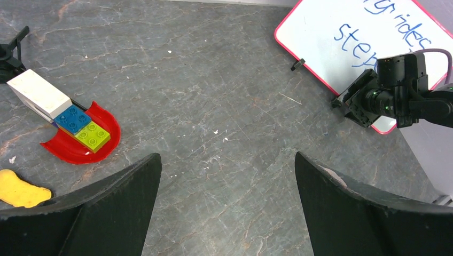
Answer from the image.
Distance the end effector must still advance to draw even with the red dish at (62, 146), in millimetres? 113mm
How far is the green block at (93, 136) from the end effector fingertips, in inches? 10.5in
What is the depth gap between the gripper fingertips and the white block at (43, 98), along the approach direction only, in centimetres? 14.1cm
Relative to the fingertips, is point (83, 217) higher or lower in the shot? lower
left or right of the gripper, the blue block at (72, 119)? left
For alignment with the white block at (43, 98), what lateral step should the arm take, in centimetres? 24.1cm to the left
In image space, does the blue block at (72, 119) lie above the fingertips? yes
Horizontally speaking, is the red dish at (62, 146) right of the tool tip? no
